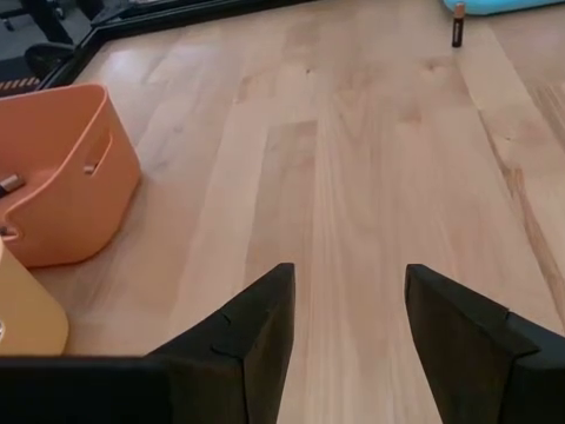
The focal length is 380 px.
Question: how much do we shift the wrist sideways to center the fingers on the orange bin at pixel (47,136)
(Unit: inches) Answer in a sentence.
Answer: The arm's lateral step to align the jaws with the orange bin at pixel (47,136) is 10.4 inches to the left.

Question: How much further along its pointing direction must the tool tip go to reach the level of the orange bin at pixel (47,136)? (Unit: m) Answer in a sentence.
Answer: Along the tool axis, the orange bin at pixel (47,136) sits beyond the tool tip by 0.255 metres.

